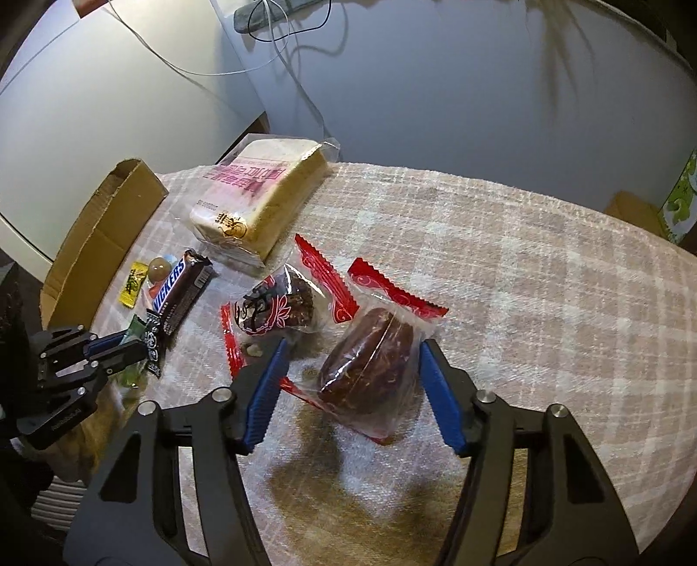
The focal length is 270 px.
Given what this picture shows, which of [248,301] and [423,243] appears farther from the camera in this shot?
[423,243]

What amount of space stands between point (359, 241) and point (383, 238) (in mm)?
16

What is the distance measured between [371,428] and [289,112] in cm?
74.0

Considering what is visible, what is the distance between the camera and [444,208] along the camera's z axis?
0.17m

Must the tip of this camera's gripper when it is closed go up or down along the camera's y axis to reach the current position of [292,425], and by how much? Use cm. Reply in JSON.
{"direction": "down", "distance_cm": 4.4}

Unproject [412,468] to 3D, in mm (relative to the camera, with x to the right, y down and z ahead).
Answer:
(30, 93, 102)

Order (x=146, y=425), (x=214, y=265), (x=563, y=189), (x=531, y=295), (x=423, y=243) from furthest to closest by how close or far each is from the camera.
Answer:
(x=563, y=189) → (x=214, y=265) → (x=423, y=243) → (x=531, y=295) → (x=146, y=425)

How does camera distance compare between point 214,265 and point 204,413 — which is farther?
point 214,265

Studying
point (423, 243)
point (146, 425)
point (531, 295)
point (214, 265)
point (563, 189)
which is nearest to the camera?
point (146, 425)

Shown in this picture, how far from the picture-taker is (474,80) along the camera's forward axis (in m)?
0.38

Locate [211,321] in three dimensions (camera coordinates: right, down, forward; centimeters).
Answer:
(-9.7, 3.3, 16.9)

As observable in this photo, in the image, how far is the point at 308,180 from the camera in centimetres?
19.3

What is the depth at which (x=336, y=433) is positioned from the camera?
11.9 centimetres

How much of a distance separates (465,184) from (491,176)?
0.50m

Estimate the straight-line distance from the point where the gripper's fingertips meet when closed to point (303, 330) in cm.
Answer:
2.6

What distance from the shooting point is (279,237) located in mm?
189

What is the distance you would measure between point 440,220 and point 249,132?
0.69m

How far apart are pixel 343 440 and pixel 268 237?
131 millimetres

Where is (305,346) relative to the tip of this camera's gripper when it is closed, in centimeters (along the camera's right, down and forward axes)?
(-2.6, 0.3, 1.6)

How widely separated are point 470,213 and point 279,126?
2.305 ft

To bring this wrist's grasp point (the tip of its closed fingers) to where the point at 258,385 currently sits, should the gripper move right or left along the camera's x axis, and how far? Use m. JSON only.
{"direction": "left", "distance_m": 0.031}

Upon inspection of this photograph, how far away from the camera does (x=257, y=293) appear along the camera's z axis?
127 millimetres

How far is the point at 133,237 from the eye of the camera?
0.25 meters

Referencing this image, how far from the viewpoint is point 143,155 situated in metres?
0.37

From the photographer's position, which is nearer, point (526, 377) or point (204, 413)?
point (204, 413)

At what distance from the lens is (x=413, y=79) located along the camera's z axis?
0.43 m

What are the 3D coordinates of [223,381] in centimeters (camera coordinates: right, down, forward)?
(-8.0, 6.7, 14.6)
